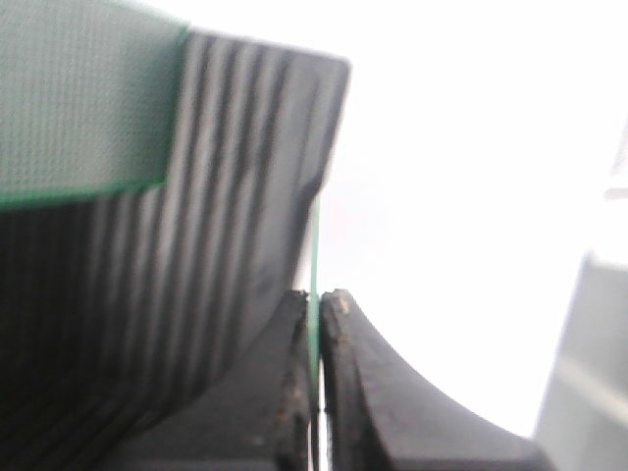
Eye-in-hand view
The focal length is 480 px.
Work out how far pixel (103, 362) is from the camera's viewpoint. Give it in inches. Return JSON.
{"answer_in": 8.1}
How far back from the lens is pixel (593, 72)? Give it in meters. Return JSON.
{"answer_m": 0.190}
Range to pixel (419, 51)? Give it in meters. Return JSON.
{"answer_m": 0.198}
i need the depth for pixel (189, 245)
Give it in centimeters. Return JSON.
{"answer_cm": 19.3}
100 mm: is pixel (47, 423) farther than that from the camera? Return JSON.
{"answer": true}
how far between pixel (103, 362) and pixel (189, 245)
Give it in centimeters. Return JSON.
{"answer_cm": 6.5}
